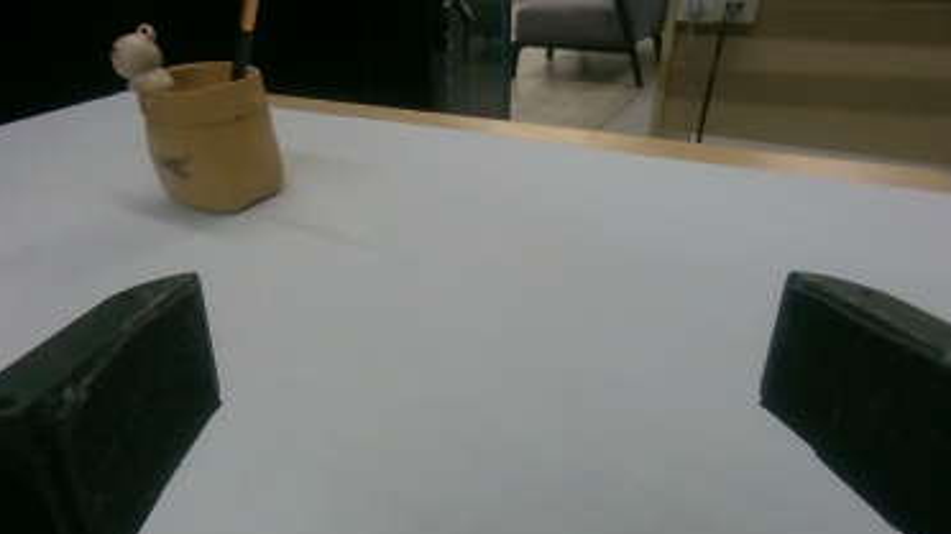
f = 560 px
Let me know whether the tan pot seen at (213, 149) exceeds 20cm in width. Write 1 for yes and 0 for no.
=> 0
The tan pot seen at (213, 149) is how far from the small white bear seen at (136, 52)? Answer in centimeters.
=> ~6.8cm
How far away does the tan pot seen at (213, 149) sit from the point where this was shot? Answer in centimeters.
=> ~33.2cm
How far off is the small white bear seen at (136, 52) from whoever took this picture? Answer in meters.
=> ~0.320m
